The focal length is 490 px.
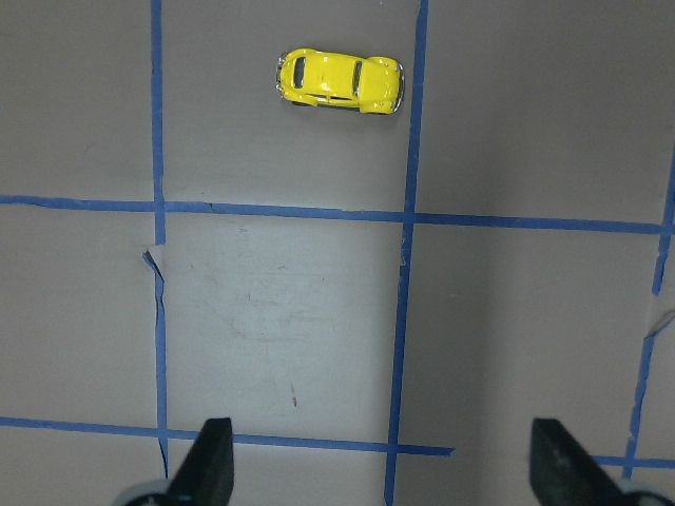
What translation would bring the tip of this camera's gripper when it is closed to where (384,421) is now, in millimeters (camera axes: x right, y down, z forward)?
(31, 114, 338)

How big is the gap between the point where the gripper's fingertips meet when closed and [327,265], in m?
0.317

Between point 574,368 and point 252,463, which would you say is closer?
point 574,368

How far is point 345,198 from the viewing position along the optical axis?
0.462 meters

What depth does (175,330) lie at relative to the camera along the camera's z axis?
49.1 cm

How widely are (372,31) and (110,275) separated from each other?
0.343m

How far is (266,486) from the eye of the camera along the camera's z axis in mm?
516

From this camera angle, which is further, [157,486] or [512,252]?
[157,486]

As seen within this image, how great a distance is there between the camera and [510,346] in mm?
480

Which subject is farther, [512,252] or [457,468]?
[457,468]

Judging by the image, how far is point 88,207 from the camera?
0.473 metres

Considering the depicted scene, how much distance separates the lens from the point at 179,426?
1.668 ft

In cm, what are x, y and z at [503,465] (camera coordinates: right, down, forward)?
(16.6, 22.0, 50.1)

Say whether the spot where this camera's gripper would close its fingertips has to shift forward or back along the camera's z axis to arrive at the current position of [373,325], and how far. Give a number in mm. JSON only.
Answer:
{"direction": "forward", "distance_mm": 321}

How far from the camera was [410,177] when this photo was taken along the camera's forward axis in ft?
1.497

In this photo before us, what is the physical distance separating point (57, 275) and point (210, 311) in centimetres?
15.7

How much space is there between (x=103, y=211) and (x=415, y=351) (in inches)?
13.13

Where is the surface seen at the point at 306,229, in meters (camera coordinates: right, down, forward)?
(-0.034, -0.022, 0.468)

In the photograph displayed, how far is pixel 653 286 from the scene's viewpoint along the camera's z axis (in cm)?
46.4

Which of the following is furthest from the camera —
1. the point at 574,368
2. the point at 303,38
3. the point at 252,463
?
the point at 252,463

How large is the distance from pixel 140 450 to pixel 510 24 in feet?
1.819

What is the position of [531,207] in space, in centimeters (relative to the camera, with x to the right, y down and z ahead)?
(17.7, -4.2, 45.6)

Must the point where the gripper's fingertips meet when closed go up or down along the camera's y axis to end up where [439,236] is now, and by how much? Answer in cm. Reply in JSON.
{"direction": "up", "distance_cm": 7.3}

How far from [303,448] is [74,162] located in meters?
0.363

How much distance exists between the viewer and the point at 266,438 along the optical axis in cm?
50.7

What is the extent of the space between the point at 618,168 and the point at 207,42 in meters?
0.393

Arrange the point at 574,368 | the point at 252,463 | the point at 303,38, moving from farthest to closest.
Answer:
1. the point at 252,463
2. the point at 574,368
3. the point at 303,38
